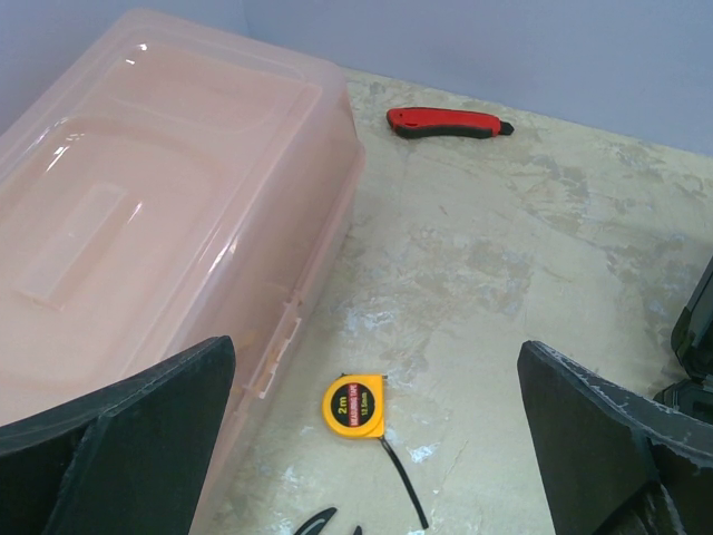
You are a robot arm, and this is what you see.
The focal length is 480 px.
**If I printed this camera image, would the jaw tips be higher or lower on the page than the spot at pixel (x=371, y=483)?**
higher

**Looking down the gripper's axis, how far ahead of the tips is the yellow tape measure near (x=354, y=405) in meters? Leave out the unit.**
0.118

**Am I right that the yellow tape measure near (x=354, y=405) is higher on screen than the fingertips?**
no

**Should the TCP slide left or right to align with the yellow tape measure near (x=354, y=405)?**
left

